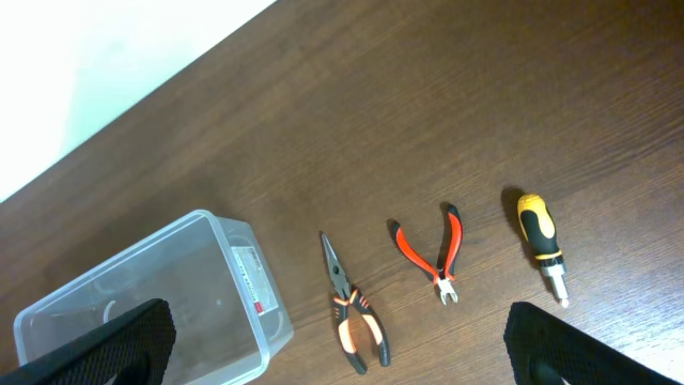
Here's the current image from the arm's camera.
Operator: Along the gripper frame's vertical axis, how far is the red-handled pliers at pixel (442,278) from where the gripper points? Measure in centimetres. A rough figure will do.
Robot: Move 18 cm down.
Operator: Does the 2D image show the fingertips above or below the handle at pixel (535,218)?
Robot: In the 2D image, the fingertips are below the handle at pixel (535,218).
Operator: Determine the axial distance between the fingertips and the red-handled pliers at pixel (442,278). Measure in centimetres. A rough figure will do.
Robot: 24 cm ahead.
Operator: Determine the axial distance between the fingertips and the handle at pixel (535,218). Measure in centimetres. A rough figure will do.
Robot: 24 cm ahead.
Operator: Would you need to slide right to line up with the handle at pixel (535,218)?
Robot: yes
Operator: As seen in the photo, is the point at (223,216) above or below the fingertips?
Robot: The point at (223,216) appears above the fingertips in the photo.
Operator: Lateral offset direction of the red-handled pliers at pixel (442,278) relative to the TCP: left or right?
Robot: The red-handled pliers at pixel (442,278)? right.
